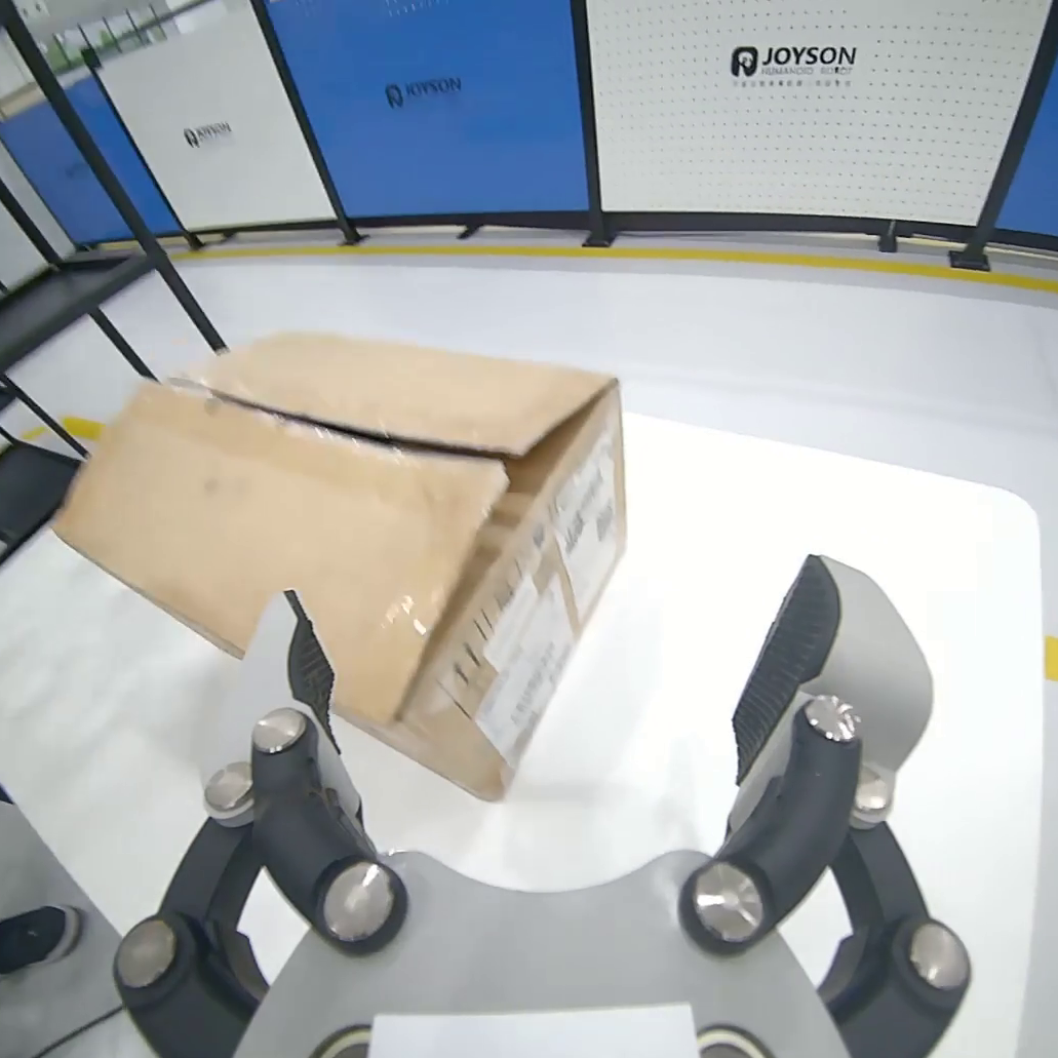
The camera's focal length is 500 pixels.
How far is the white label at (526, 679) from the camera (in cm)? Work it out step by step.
Physical size ≈ 9.4 cm
Endpoints: (492, 744), (566, 607)
Size in pixels = √((566 - 492)² + (744 - 607)²) = 156 px
Distance = focal length · physical size / size in pixels = 500 · 9.4 / 156 = 30.1 cm
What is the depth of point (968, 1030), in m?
0.225
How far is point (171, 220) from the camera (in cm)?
296.8
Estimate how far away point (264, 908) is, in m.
0.305
